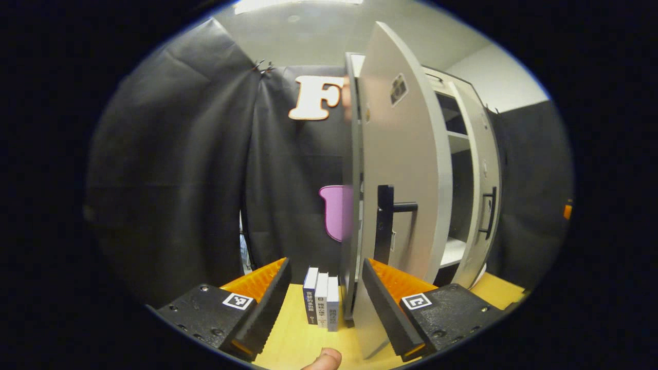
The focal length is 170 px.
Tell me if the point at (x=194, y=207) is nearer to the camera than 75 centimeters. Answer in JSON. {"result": true}
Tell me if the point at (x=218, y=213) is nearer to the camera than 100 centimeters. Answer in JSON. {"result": true}
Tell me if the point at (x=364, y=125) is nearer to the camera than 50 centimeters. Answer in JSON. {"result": true}
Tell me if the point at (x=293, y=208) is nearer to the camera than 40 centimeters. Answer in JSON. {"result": false}
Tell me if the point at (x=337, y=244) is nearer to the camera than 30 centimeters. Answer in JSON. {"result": false}
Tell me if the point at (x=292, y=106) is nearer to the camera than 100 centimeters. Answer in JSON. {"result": true}
